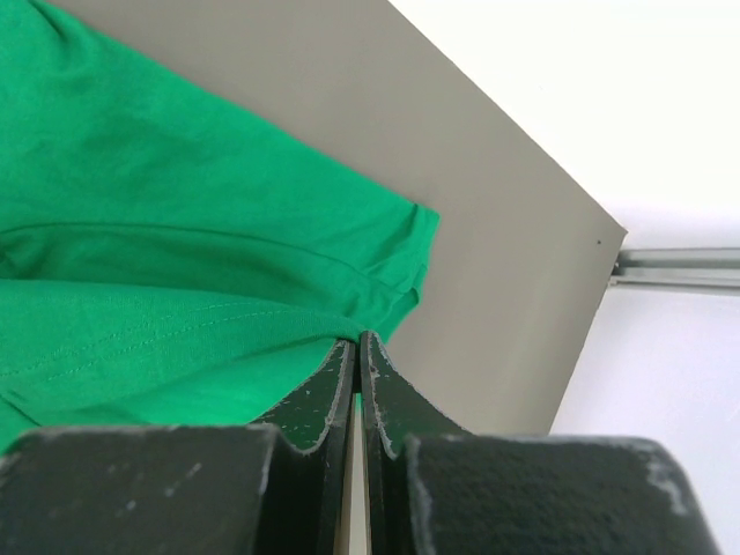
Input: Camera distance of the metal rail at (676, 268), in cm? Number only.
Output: 41.2
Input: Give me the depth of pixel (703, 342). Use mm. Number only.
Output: 380
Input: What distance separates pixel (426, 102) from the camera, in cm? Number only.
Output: 31.2
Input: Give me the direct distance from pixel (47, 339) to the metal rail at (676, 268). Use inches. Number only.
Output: 18.6
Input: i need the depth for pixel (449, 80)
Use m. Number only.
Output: 0.320
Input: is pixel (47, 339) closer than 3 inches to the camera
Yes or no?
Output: no
